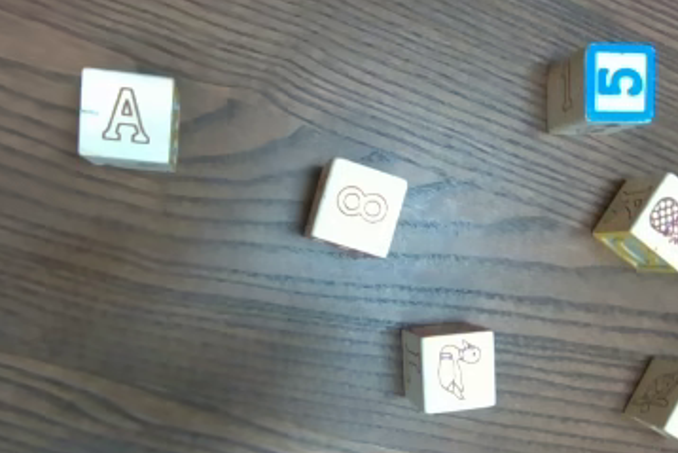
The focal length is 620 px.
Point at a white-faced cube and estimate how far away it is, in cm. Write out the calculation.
Position in the image: (127, 101)
Edge pixels: (79, 116), (177, 123)
Size in the image = sqrt((177 - 79)^2 + (123 - 116)^2) = 98 px
Real size ≈ 3.2 cm
Depth = focal length * real size / size in the image = 620 * 3.2 / 98 = 20.2 cm
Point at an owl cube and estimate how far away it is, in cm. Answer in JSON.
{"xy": [658, 220], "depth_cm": 25.0}
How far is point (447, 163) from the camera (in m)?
0.263
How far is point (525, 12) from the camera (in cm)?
26.3
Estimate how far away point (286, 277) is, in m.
0.254
